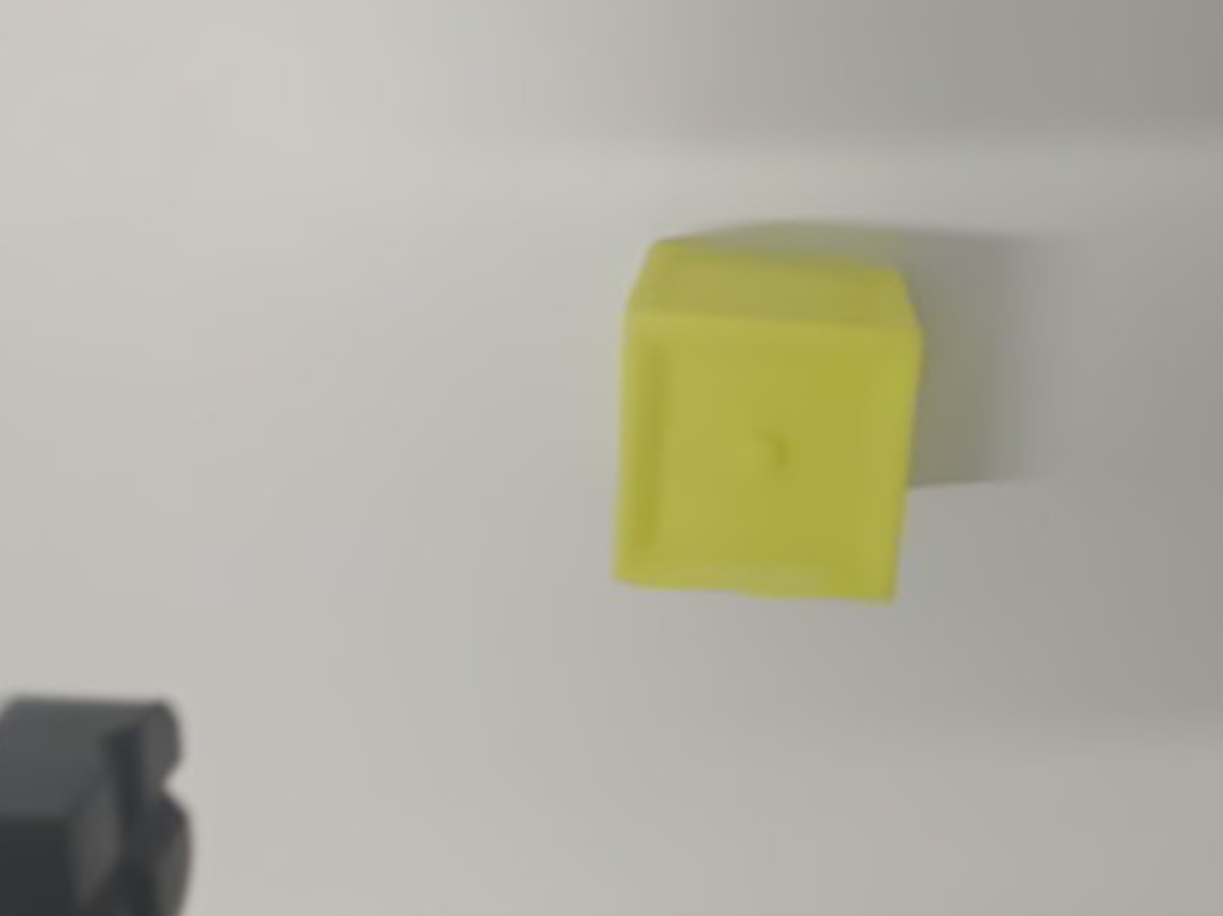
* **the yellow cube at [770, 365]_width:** 0.052m
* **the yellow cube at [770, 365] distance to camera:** 0.261m
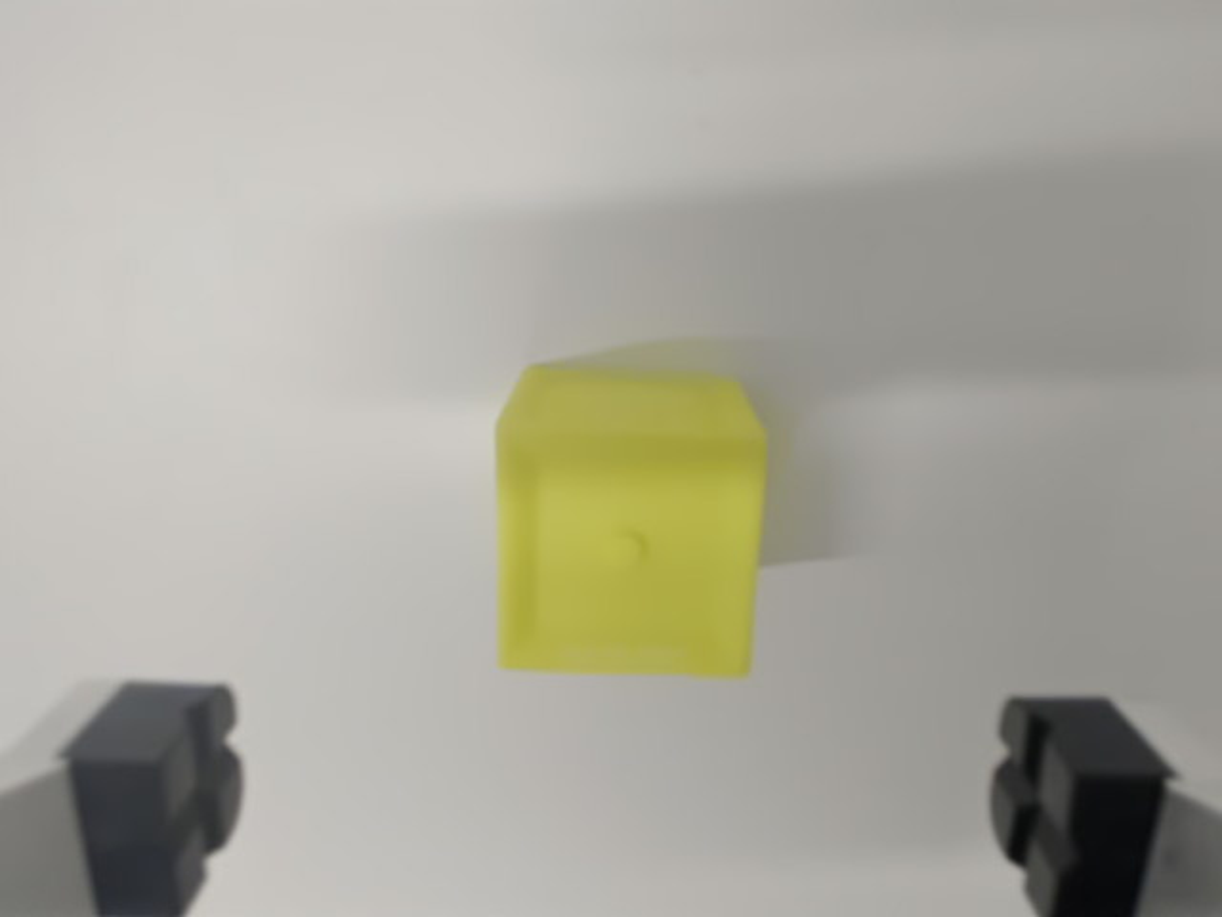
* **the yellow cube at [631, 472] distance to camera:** 0.190m
